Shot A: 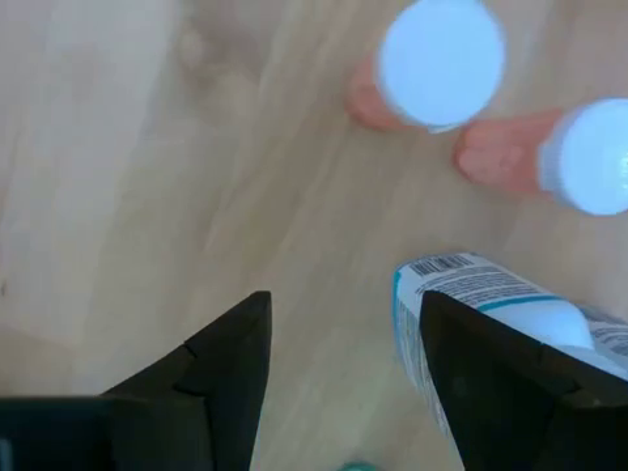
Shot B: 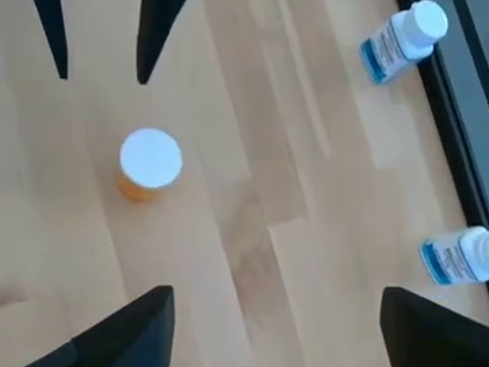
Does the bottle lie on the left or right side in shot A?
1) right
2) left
1
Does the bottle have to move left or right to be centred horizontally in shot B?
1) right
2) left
1
